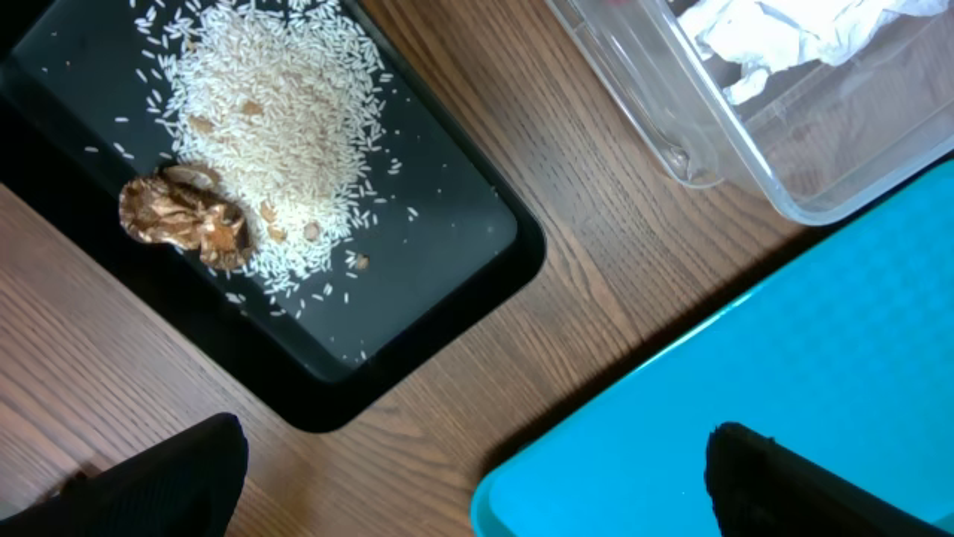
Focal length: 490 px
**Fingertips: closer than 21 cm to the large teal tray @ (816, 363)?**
no

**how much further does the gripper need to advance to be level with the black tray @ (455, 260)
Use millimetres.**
197 mm

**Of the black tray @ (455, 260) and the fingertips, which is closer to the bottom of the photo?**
the fingertips

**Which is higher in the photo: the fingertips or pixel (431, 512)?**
the fingertips

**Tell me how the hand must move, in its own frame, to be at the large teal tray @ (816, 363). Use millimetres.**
234 mm right, 133 mm down, 201 mm forward

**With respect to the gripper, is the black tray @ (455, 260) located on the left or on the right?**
left

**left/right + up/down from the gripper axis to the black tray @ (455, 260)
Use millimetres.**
15 mm left, 52 mm down

